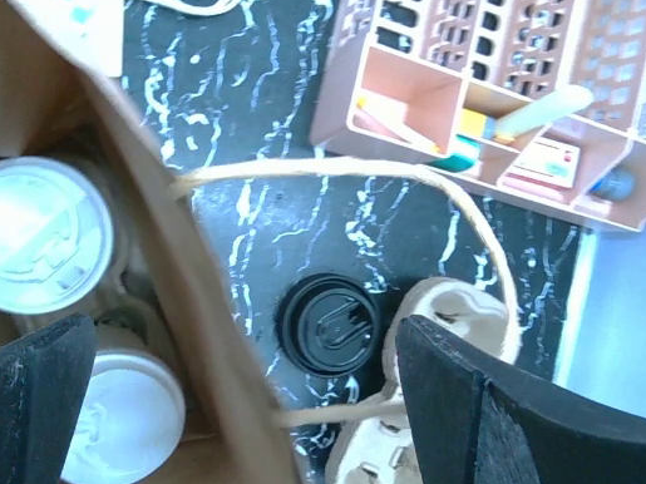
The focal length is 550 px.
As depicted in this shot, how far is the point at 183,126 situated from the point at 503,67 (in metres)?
0.30

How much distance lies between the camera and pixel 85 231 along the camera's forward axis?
304 millimetres

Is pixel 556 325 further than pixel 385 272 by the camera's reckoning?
Yes

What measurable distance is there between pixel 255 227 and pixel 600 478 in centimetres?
40.8

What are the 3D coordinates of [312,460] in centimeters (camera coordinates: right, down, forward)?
(-0.9, 19.7, 48.3)

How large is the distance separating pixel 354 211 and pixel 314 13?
6.81 inches

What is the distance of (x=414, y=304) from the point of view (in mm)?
451

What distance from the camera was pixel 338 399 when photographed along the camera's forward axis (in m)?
0.49

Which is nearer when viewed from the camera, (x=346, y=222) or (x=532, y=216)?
(x=346, y=222)

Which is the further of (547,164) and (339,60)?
(547,164)

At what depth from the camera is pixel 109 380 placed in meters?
0.31

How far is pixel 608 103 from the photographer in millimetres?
504

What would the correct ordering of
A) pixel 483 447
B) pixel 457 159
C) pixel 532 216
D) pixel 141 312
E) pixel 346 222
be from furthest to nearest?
pixel 532 216, pixel 346 222, pixel 457 159, pixel 141 312, pixel 483 447

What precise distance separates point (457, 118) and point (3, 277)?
12.88 inches

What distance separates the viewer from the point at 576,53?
0.55m

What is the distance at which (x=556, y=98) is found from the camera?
1.368ft

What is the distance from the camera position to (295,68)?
0.47 meters

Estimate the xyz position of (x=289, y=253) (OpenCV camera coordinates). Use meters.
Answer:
(-0.030, 0.011, 0.470)

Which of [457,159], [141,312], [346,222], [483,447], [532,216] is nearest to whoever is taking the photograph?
[483,447]

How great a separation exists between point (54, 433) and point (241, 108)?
0.37m

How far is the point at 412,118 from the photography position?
1.584 feet

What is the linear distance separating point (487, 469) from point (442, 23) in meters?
0.48

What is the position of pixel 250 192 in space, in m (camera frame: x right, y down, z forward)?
(-0.062, -0.042, 0.457)
